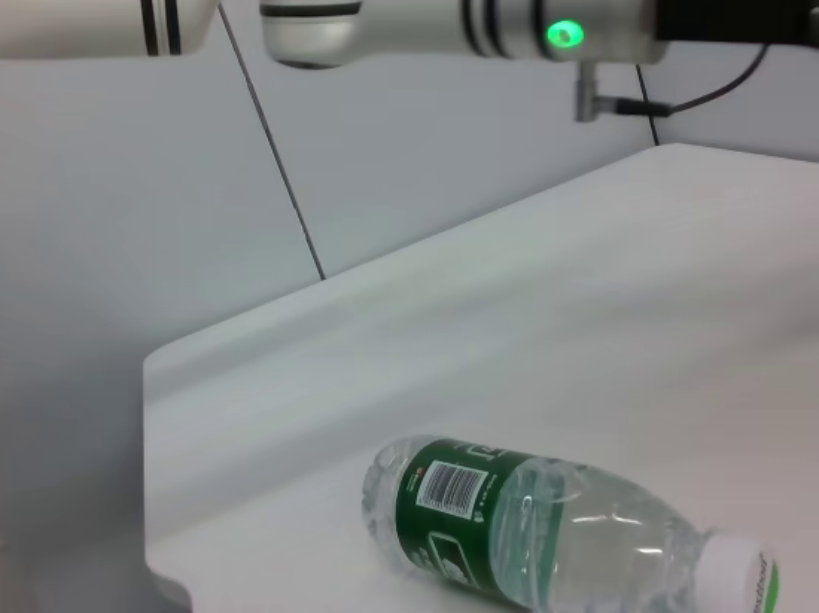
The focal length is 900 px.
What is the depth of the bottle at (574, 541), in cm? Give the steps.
Actual size ≈ 17.9 cm
Endpoints: (361, 500), (778, 581)
Apparent size = sqrt((778 - 361)^2 + (581 - 500)^2) = 425 px
Depth = focal length * actual size / apparent size = 900 * 17.9 / 425 = 37.9 cm
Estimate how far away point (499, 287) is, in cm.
74.7
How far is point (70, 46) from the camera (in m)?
0.472
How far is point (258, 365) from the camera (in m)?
0.762
